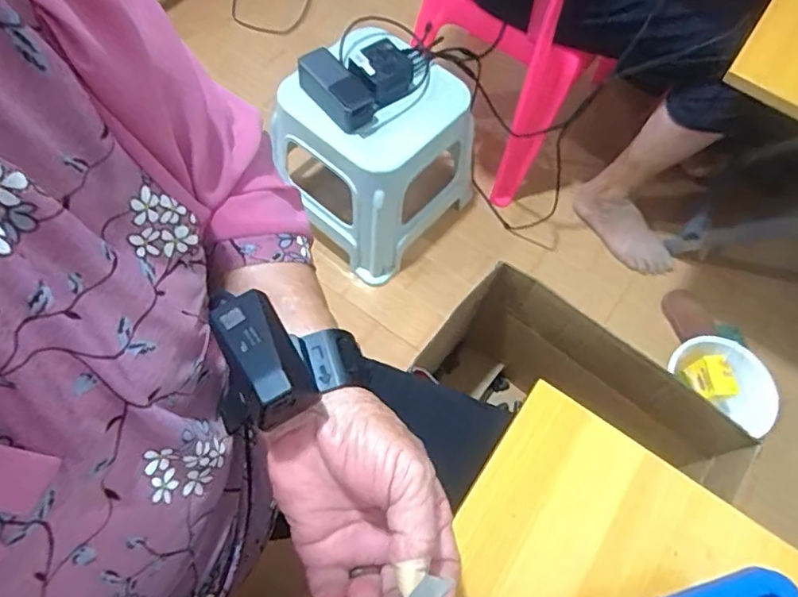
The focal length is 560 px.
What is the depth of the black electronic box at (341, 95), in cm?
86.2
